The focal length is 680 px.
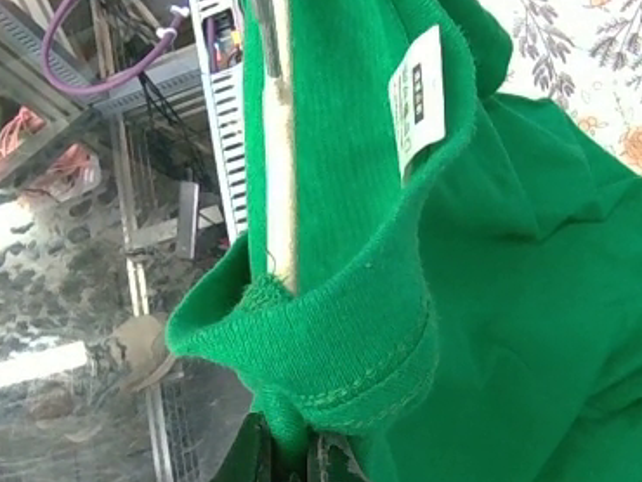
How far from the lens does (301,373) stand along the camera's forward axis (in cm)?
11.8

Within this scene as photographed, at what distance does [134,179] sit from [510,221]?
0.326m

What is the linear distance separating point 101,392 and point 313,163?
1.430 ft

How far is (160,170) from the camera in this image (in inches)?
23.41

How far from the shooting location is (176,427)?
52.2 cm

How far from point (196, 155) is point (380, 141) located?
1.386 feet

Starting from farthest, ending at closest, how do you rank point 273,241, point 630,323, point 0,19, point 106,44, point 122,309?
point 0,19 > point 106,44 > point 122,309 > point 630,323 > point 273,241

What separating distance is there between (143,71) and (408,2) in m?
0.487

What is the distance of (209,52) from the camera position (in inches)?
24.30

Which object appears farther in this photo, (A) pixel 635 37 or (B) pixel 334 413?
(A) pixel 635 37

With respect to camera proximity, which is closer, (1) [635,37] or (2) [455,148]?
(2) [455,148]

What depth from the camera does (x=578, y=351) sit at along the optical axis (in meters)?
0.439

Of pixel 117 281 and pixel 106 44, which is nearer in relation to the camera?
pixel 117 281

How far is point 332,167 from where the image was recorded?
18.1cm

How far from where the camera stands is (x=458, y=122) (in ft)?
0.540

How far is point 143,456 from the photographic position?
0.522m

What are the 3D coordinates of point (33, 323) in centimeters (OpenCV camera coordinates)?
(-25.4, 7.3, 58.5)

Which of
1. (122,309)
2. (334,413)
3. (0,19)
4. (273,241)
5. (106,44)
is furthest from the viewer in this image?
(0,19)

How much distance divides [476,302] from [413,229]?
0.316 metres

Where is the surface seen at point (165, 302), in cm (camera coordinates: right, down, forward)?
(-12.9, 5.1, 55.6)

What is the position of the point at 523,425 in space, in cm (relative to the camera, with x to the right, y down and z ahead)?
(12.7, 11.6, 42.2)

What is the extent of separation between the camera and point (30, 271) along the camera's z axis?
60.1cm

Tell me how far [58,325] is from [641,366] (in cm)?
45.7
